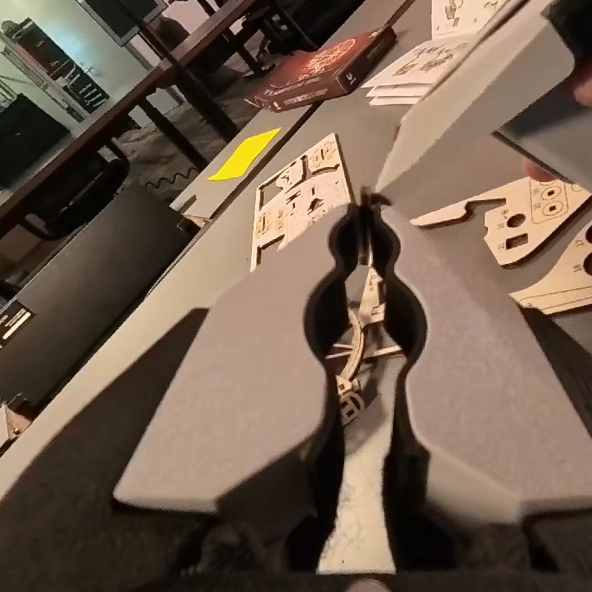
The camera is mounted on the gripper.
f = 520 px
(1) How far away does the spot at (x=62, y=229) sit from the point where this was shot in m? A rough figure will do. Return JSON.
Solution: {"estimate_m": 2.87}
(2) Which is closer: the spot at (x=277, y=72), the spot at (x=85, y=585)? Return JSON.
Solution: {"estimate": "spot at (x=85, y=585)"}
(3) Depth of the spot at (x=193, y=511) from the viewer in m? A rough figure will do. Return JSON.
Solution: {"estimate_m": 0.07}
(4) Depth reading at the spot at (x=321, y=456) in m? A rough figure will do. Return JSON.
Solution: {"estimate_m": 0.07}
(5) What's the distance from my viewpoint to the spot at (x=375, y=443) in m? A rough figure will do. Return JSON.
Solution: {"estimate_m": 0.21}
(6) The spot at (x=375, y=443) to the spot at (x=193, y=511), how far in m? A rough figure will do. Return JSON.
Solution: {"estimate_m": 0.15}
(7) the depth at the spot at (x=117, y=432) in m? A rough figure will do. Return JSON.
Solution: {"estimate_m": 0.08}
